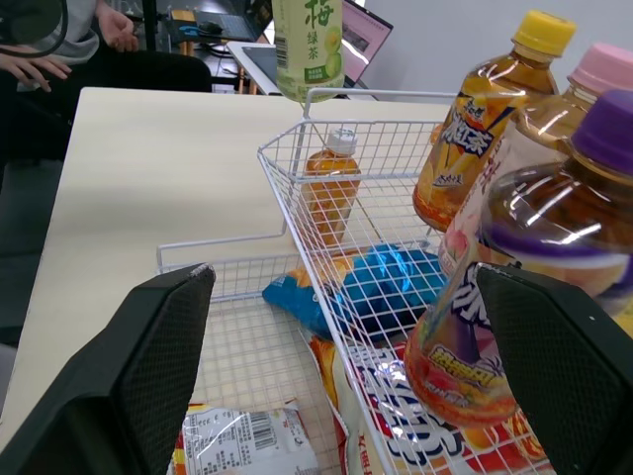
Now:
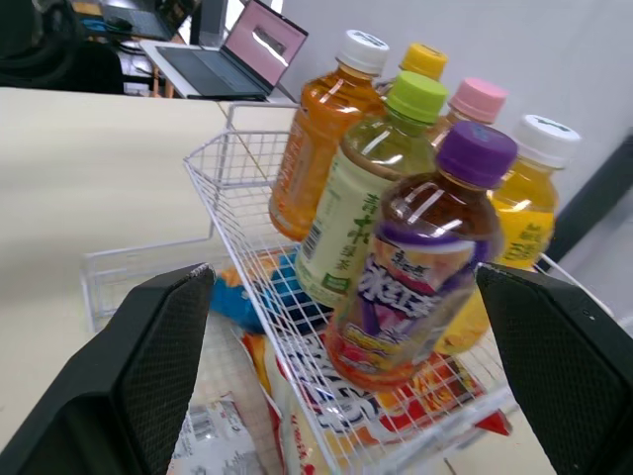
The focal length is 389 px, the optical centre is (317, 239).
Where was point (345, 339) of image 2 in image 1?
[431, 362]
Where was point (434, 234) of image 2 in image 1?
[565, 241]
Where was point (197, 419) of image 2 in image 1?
[258, 426]
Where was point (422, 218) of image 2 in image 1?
[549, 219]
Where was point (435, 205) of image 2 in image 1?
[566, 203]
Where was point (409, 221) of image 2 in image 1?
[529, 223]
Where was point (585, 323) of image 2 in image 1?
on the gripper
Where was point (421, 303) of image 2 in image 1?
hidden
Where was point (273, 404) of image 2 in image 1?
[339, 418]
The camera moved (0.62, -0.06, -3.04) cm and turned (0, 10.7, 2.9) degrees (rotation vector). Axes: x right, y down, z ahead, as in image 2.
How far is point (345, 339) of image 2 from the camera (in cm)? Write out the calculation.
In image 1: (431, 362)
Lens distortion: small
Without the rotation = (431, 362) rotated by (0, -10.7, -2.9) degrees = (361, 354)
Disparity in x = 361 − 345 = 16 px
Pixels from centre = 361 − 317 = 44 px
Depth = (focal length × move right − pixels from centre × move ahead) / disparity = (389 × 0.62 − 44 × (-3.04)) / 16 = (241.18 − (-133.76)) / 16 = 374.94 / 16 = 23.4 cm
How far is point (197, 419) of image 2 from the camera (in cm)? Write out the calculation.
In image 1: (258, 426)
Lens distortion: small
Without the rotation = (258, 426) rotated by (0, -10.7, -2.9) degrees = (191, 439)
Disparity in y = 439 − 419 = 20 px
Pixels from centre = 439 − 239 = 200 px
Depth = (focal length × move down − pixels from centre × move ahead) / disparity = (389 × (-0.06) − 200 × (-3.04)) / 20 = (-23.34 − (-608)) / 20 = 584.66 / 20 = 29.2 cm
